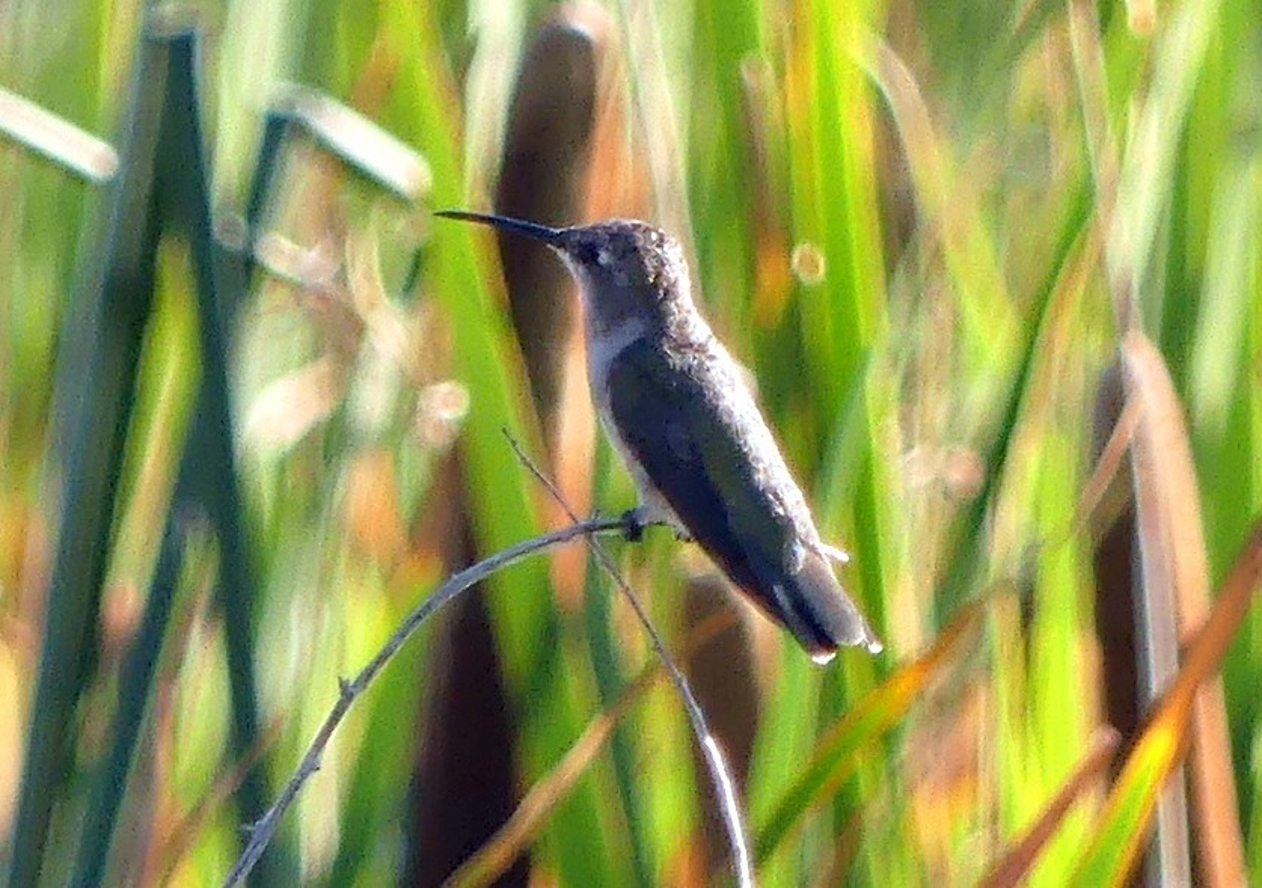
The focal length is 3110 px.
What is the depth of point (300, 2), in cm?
47.0
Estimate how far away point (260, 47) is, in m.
0.462
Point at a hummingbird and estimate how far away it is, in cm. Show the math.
Location: (695, 427)
Edges: (569, 228), (836, 653)
Apparent size = √((836 - 569)² + (653 - 228)²) = 502 px
Physical size ≈ 8.4 cm
Depth = focal length · physical size / apparent size = 3110 · 8.4 / 502 = 52.0 cm
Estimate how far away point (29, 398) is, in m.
0.488
